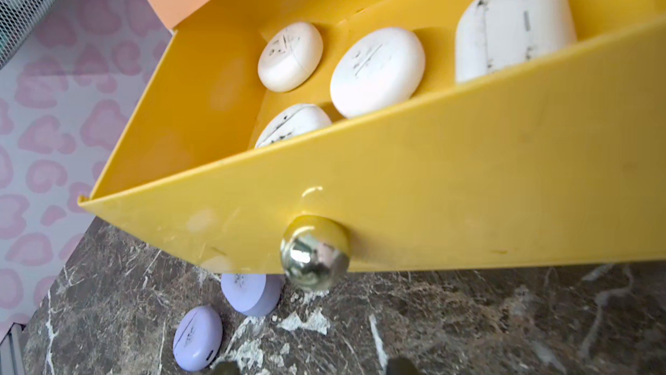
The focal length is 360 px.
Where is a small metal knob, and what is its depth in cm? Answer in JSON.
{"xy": [315, 242], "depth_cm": 11.1}
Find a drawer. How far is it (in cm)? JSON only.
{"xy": [642, 145], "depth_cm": 6.5}
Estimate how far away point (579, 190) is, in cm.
7.8
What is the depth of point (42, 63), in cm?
60.5
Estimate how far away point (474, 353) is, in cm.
19.8
